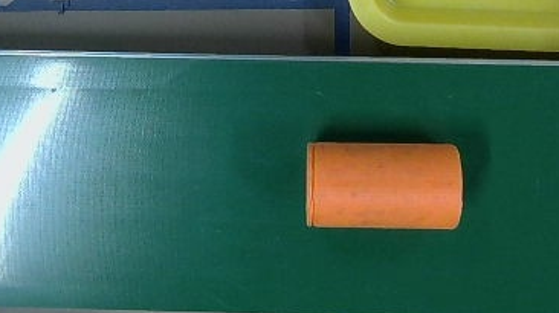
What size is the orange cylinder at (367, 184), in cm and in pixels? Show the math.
Actual span ≈ 8.1 cm
Opposite edges: (307, 184), (461, 186)
Apparent span = √((461 - 307)² + (186 - 184)²) = 154 px
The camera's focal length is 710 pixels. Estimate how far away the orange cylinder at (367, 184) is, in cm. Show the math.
Depth = focal length · actual span / apparent span = 710 · 8.1 / 154 = 37.3 cm
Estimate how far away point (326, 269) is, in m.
0.408
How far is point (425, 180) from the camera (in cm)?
37.2
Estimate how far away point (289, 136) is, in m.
0.400
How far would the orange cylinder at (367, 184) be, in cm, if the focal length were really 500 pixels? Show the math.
Depth = focal length · actual span / apparent span = 500 · 8.1 / 154 = 26.3 cm
